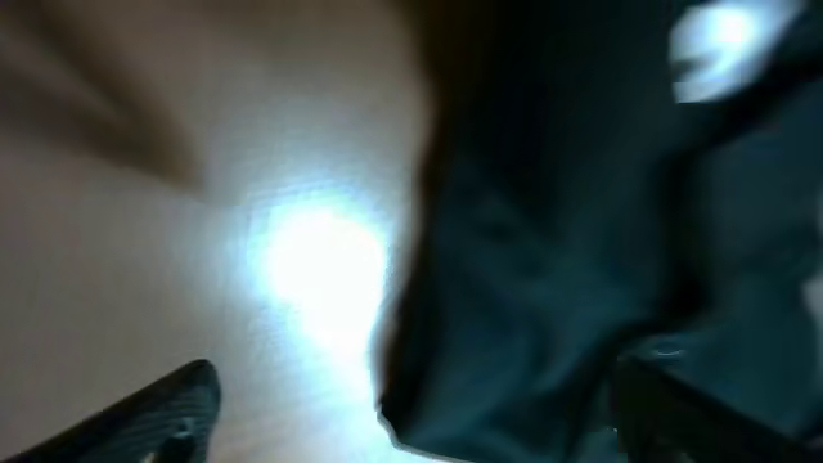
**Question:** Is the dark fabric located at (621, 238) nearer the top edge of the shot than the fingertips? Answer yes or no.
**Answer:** yes

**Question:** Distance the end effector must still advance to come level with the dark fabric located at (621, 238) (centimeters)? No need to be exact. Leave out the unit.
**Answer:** 8

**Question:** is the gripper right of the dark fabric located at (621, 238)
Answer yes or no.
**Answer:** no

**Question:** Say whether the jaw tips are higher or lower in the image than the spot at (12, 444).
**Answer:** higher

